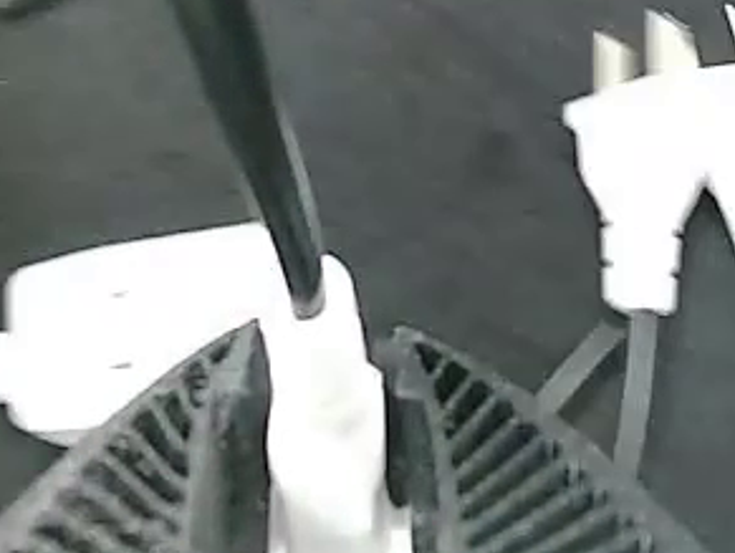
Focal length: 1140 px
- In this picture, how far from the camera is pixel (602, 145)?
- About 20.3 centimetres.
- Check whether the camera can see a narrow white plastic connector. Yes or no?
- Yes
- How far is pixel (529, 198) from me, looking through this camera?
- 20.9 centimetres, roughly.
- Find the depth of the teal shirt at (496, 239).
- I don't see a teal shirt.
